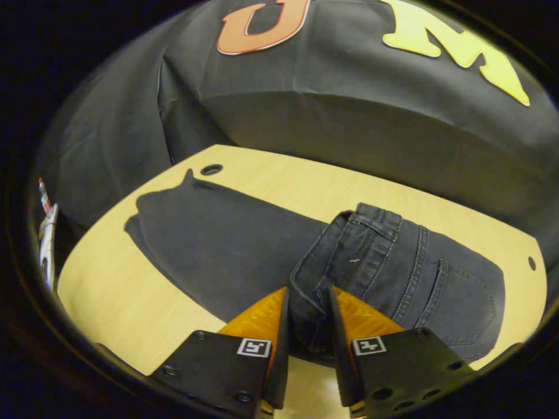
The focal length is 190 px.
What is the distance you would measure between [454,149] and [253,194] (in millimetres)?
412

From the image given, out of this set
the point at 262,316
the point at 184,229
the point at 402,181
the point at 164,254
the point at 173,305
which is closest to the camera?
the point at 262,316

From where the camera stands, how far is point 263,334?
0.253 ft

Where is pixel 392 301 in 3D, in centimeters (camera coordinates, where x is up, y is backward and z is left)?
(-8.9, -11.9, -9.3)

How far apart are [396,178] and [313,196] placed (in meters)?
0.210

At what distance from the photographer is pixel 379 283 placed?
0.133 metres

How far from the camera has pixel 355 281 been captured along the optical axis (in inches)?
5.44

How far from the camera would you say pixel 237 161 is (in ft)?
1.446

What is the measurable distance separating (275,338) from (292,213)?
20.6 centimetres

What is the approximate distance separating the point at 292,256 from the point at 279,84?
38.5 cm

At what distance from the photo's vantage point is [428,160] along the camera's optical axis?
27.8 centimetres

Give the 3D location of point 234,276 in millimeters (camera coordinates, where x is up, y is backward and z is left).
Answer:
(-79, -183, 50)

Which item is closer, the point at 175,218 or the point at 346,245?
the point at 346,245

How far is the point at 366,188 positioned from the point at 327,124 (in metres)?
0.174

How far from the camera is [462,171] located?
0.789 ft

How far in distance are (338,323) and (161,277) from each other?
217 millimetres

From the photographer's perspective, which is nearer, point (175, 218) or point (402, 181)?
point (175, 218)

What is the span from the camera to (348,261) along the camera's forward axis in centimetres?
15.3

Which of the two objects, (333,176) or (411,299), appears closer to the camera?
(411,299)

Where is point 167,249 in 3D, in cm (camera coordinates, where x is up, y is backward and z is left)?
(-5.8, -20.9, 14.9)

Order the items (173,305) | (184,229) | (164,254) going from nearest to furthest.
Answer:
(173,305)
(164,254)
(184,229)

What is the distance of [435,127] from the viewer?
0.223m

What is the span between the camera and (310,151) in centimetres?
41.6
